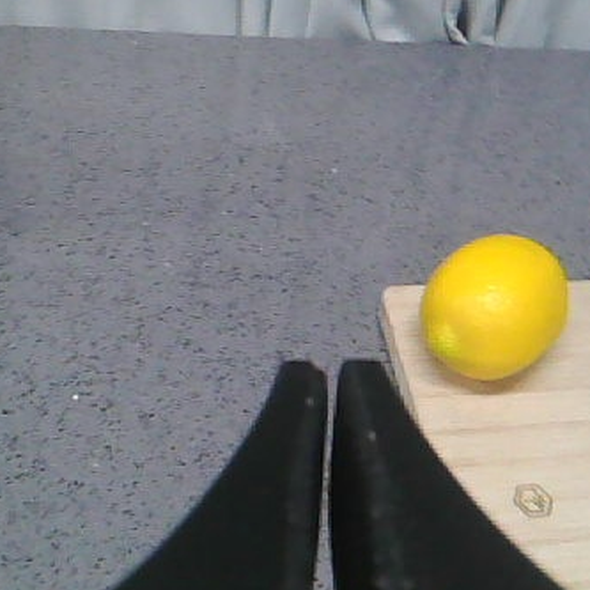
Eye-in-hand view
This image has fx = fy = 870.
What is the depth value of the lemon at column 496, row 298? approx. 40.8 cm
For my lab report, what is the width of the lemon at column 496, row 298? approx. 7.9 cm
